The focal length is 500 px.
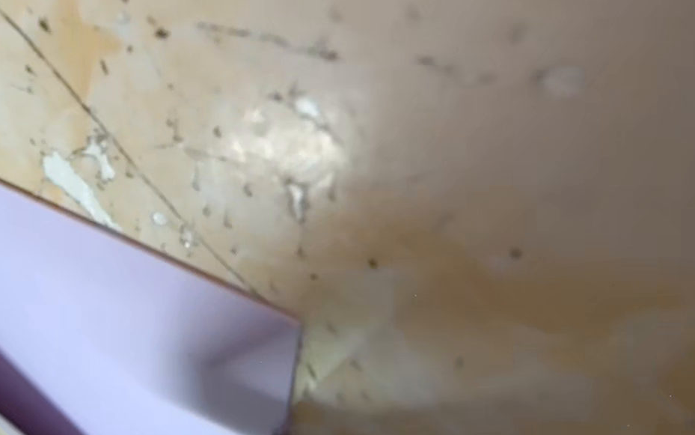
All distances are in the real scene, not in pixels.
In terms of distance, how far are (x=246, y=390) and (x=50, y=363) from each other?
0.065 m

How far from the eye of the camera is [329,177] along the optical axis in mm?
67

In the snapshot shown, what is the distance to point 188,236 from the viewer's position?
0.267 ft

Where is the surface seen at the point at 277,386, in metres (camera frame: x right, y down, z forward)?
(-0.013, 0.028, 0.091)

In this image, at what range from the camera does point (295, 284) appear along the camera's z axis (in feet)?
0.257

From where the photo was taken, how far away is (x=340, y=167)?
0.217 feet

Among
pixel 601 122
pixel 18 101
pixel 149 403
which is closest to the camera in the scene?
pixel 601 122

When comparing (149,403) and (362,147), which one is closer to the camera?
(362,147)

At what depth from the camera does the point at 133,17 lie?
0.212ft

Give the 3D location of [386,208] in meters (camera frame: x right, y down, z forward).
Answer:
(0.004, -0.001, 0.067)

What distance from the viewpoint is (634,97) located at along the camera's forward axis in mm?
54

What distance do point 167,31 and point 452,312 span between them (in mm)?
51

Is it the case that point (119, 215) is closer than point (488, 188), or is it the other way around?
point (488, 188)

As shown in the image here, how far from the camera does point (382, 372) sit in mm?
81

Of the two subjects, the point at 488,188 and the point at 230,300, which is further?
the point at 230,300

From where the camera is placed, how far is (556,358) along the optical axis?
70mm

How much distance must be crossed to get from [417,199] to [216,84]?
0.096 ft

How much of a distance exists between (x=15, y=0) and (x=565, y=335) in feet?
0.294

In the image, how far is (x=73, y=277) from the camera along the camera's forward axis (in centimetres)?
9.9

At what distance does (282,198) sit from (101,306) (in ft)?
0.184

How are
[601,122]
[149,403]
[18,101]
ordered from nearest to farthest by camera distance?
[601,122]
[18,101]
[149,403]

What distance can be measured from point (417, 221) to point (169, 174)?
38 mm

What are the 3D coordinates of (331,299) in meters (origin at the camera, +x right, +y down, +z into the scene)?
(-0.003, 0.011, 0.077)
